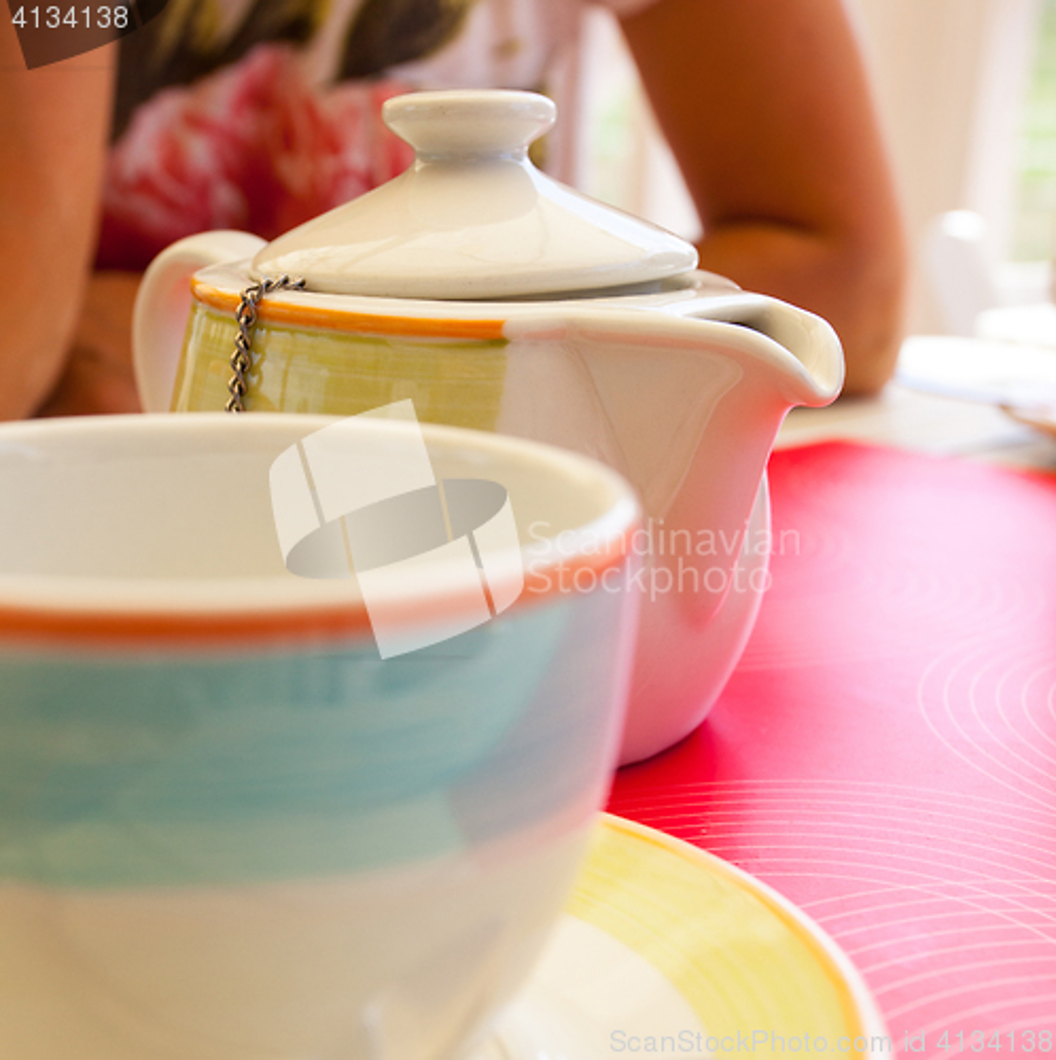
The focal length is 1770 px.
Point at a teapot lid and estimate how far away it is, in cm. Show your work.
Position in the image: (473, 215)
Endpoints: (274, 240), (694, 249)
Apparent size = √((694 − 274)² + (249 − 240)²) = 420 px
Real size ≈ 9.1 cm
Distance = focal length × real size / apparent size = 1770 × 9.1 / 420 = 38.4 cm
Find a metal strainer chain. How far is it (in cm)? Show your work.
Position in the image: (247, 333)
Endpoints: (225, 408), (270, 280)
Apparent size = √((270 − 225)² + (408 − 280)²) = 136 px
Real size ≈ 2.8 cm
Distance = focal length × real size / apparent size = 1770 × 2.8 / 136 = 36.4 cm
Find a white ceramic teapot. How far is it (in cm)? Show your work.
Position in the image: (518, 359)
Endpoints: (194, 238), (766, 492)
Apparent size = √((766 − 194)² + (492 − 238)²) = 626 px
Real size ≈ 13.0 cm
Distance = focal length × real size / apparent size = 1770 × 13.0 / 626 = 36.8 cm
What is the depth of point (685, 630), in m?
0.375
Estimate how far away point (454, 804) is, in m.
0.240
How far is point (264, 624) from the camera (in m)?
0.226
